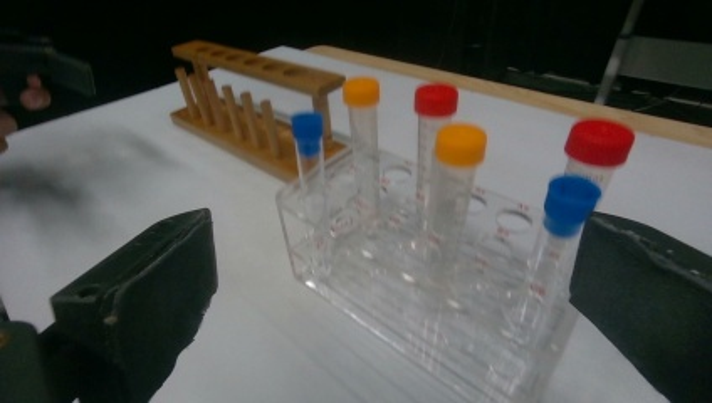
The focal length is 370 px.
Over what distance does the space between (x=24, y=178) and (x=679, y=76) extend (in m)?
1.873

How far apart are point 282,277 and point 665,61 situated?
1723mm

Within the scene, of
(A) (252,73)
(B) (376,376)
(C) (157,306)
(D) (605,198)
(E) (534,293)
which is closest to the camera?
(C) (157,306)

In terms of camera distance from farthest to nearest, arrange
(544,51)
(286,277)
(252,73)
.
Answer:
1. (544,51)
2. (252,73)
3. (286,277)

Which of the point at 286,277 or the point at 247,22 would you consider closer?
the point at 286,277

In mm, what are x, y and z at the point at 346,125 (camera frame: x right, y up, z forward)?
(-10, 89, 431)

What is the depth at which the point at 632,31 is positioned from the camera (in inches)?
53.29

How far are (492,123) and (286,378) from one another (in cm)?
34.0

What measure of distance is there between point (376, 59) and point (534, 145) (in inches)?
15.42

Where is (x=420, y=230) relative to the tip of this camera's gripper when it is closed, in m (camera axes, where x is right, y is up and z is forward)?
(0.024, -0.008, 0.070)

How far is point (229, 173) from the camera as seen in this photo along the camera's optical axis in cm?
36.2

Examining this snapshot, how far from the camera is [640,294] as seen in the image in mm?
68

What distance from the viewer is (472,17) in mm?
1571

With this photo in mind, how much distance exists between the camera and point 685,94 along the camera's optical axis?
1646 millimetres

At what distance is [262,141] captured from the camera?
1.186 feet

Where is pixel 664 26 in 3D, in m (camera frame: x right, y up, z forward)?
(1.322, 0.749, 1.554)

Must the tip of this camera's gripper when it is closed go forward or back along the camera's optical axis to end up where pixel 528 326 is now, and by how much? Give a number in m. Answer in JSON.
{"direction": "forward", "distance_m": 0.024}

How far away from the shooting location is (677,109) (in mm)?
1594

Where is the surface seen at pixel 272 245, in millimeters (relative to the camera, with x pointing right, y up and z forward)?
(-63, -34, 278)

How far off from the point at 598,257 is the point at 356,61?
2.126ft

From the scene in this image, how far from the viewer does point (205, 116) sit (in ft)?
1.325

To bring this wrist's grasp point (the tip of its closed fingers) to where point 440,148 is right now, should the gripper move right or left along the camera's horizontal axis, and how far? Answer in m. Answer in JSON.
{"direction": "right", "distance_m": 0.027}

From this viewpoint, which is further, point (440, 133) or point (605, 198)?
point (605, 198)

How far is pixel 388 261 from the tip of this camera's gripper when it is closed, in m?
0.060

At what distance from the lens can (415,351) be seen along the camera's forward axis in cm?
20.4

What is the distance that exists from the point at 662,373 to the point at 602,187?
9.4 centimetres

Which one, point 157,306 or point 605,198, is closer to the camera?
point 157,306
